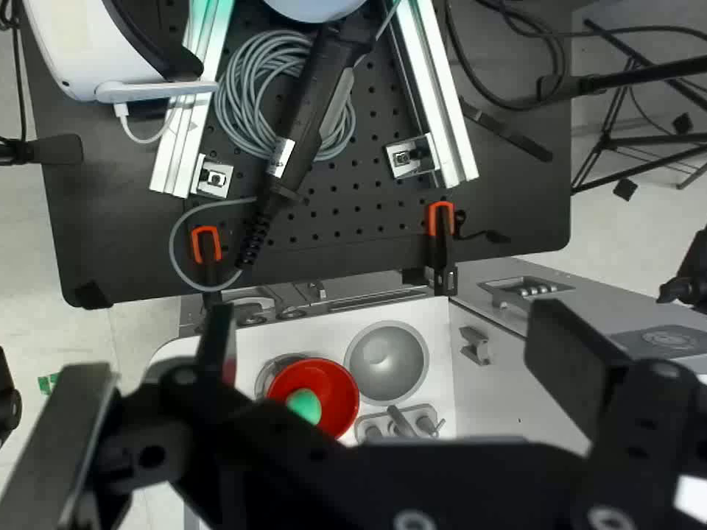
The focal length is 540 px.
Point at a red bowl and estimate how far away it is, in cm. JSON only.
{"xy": [314, 374], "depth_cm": 95.4}
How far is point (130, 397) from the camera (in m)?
0.116
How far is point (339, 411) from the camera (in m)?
0.958
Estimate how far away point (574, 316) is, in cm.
14.3
